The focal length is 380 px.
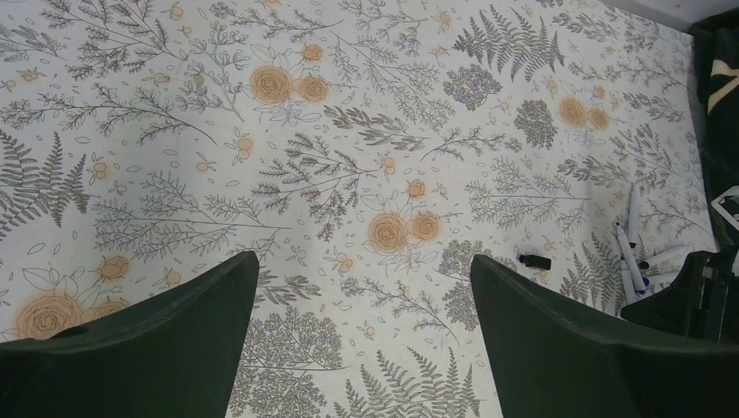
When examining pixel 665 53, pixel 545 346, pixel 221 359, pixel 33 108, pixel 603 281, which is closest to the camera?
pixel 545 346

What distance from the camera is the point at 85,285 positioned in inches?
11.42

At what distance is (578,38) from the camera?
0.485 m

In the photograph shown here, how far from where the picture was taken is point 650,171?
47.7 cm

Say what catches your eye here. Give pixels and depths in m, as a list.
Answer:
- black cap (534,260): 0.393 m

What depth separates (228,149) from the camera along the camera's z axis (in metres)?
0.338

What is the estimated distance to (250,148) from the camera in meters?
0.343

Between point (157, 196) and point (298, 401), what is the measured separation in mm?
211

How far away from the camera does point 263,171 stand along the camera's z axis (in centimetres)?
34.3

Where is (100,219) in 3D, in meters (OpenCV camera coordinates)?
(-0.220, 0.005, 0.301)

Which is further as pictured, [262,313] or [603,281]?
[603,281]

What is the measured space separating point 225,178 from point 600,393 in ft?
1.058

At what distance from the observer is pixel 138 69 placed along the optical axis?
32.9 cm

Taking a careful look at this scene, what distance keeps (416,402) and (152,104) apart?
1.175 feet

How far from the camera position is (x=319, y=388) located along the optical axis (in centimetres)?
32.3

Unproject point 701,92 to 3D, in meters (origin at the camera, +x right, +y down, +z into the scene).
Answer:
(0.467, -0.170, 0.525)

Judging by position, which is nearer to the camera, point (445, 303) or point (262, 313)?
point (262, 313)

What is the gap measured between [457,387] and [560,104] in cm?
34.9
